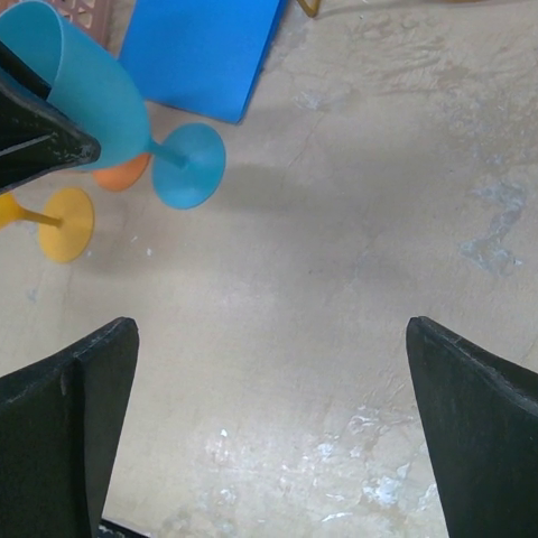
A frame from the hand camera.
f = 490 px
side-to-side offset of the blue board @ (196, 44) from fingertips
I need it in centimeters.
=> 6.7 cm to the left
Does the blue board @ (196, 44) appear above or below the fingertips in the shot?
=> above
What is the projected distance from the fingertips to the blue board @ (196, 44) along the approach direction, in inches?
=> 13.2 in
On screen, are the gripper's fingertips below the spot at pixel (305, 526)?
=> no
